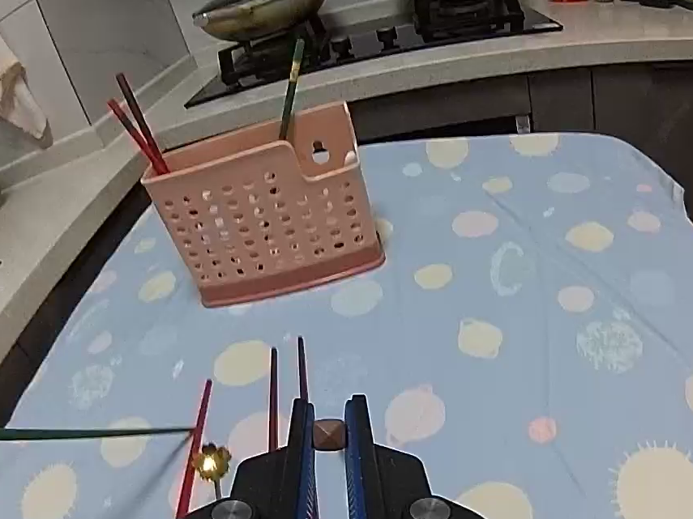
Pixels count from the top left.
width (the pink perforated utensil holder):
17.7 centimetres
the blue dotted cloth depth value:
34.6 centimetres
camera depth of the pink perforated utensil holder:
42.5 centimetres
